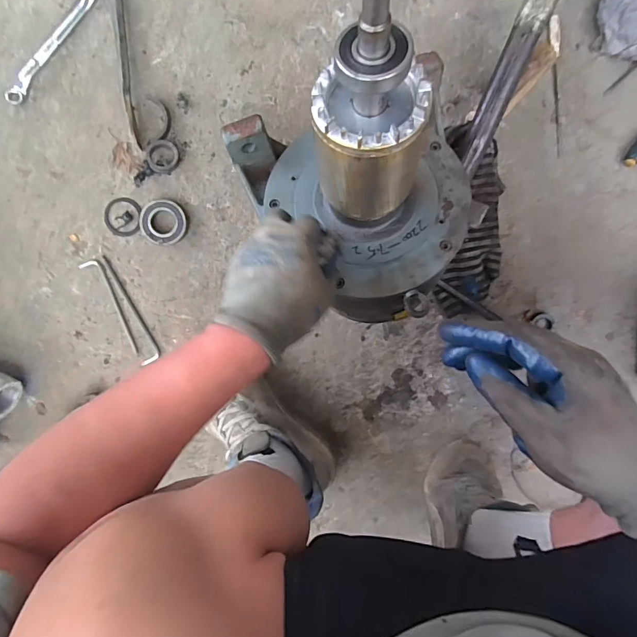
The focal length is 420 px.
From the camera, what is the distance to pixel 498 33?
593 millimetres

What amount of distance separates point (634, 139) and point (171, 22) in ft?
2.323

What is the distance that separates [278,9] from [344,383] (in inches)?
22.71

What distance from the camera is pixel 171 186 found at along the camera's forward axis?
0.605m

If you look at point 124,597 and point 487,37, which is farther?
point 487,37

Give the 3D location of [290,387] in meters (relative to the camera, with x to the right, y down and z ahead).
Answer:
(-0.048, 0.108, 0.682)

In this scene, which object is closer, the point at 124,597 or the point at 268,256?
the point at 124,597

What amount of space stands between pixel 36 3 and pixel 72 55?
0.284 feet

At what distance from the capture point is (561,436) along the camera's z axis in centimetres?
29.3

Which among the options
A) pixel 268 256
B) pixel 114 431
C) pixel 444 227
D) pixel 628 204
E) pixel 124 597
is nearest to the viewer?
pixel 124 597

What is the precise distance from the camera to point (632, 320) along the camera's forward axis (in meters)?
0.702

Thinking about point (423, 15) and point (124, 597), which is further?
point (423, 15)

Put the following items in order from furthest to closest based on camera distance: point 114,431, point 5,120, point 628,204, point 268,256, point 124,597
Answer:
point 628,204, point 5,120, point 268,256, point 114,431, point 124,597

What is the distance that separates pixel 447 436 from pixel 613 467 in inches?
17.76

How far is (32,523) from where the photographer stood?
10.22 inches

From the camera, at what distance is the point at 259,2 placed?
21.92 inches

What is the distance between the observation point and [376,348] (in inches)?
27.05

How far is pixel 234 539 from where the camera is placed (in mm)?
252

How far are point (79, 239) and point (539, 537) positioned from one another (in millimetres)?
736

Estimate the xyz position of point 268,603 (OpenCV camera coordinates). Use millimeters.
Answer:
(-27, 147, 229)

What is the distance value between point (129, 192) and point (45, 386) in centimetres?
34.4

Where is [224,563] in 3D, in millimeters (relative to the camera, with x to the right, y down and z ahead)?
(-52, 130, 232)

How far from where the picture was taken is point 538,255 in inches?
26.16
